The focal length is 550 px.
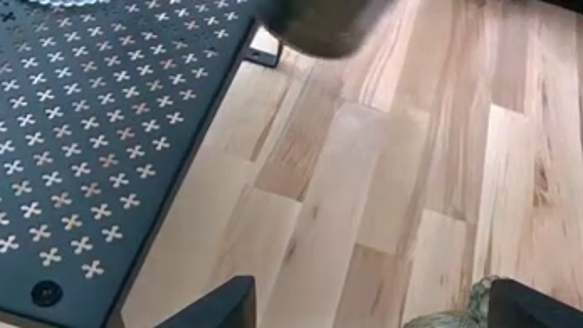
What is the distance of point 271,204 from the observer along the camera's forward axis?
0.40m

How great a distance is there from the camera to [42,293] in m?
0.19

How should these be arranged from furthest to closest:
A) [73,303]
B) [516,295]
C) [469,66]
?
1. [469,66]
2. [73,303]
3. [516,295]

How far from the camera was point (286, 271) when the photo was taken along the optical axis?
364 millimetres

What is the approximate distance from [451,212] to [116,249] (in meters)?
0.28

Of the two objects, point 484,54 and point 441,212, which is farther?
point 484,54

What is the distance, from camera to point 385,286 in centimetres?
36.7

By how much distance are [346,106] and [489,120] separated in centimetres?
13.4

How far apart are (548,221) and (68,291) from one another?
0.37 metres

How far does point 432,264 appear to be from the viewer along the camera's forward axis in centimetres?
38.3

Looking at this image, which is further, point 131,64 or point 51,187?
point 131,64

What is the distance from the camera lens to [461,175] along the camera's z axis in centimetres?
44.3

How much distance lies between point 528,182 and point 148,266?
312 millimetres

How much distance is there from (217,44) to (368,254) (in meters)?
0.18

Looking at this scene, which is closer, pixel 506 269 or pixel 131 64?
pixel 131 64

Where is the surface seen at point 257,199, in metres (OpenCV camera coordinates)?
(-0.024, 0.026, 0.398)

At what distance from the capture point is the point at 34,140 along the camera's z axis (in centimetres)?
23.2

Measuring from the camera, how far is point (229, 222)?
0.38 meters

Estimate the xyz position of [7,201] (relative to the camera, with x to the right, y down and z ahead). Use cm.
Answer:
(-10.7, 1.4, 21.2)

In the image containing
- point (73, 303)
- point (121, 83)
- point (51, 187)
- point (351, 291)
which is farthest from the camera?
point (351, 291)

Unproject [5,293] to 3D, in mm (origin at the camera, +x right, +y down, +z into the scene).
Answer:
(-97, 45, 188)

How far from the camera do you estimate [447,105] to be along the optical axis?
1.627 ft

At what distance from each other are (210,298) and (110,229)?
0.13 metres
